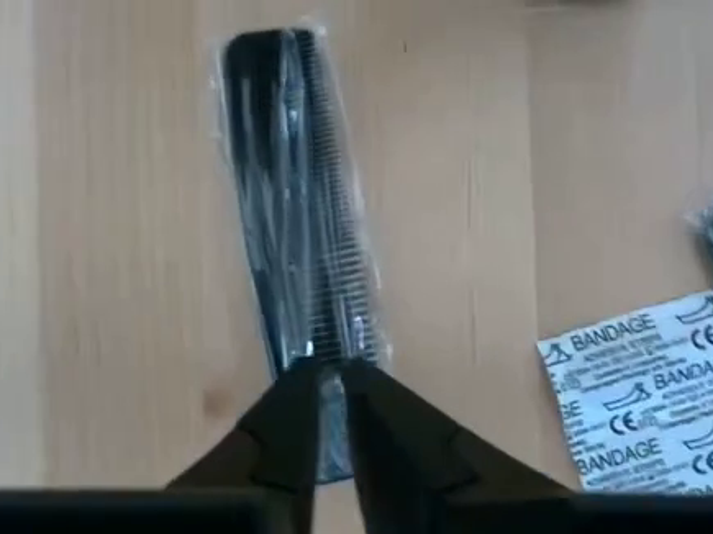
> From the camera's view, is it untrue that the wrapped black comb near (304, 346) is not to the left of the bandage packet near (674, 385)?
yes
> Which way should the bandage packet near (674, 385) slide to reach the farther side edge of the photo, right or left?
left
